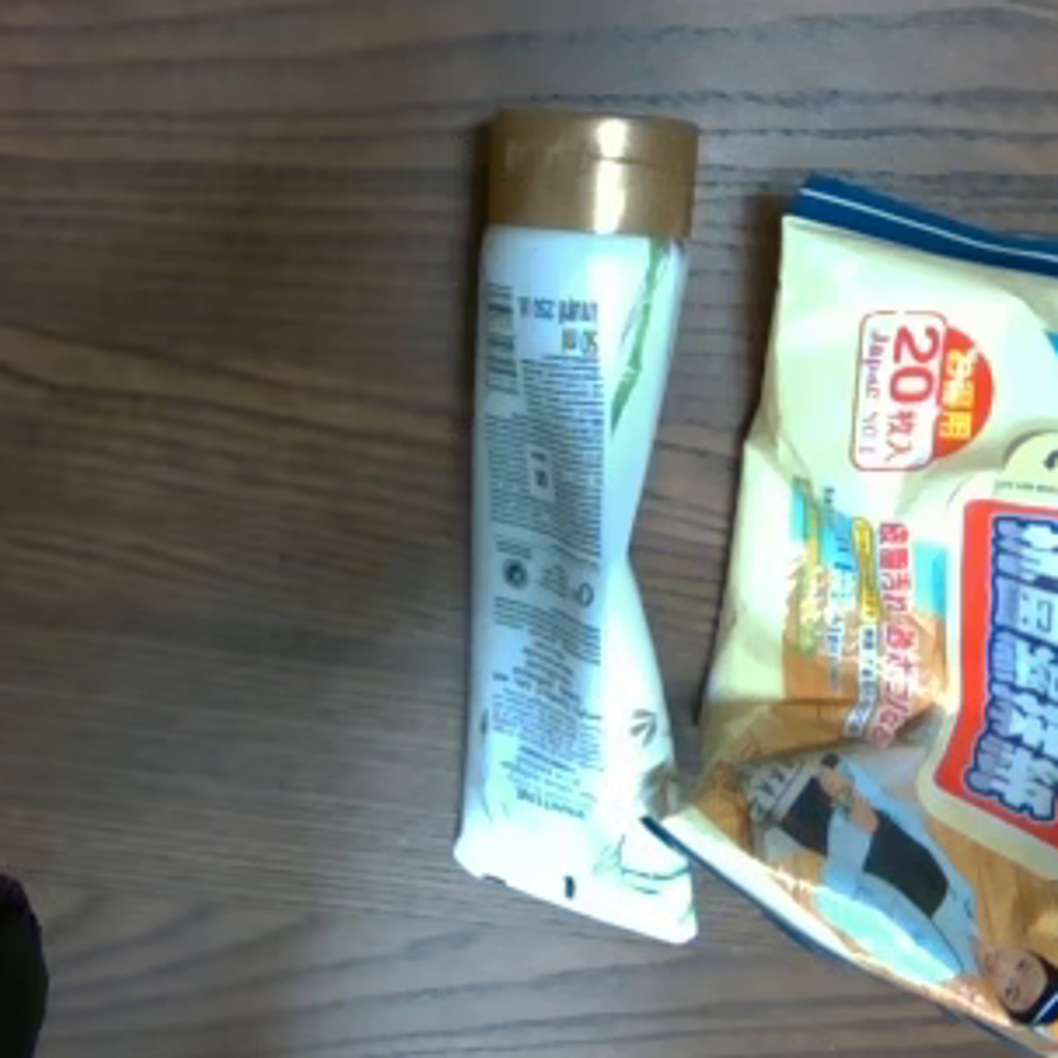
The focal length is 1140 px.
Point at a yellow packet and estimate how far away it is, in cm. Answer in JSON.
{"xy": [968, 476], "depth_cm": 27.7}
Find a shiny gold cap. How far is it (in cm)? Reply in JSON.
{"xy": [588, 169], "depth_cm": 24.4}
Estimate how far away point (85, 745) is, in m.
0.319
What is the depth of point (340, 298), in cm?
29.1
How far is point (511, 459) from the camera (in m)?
0.270
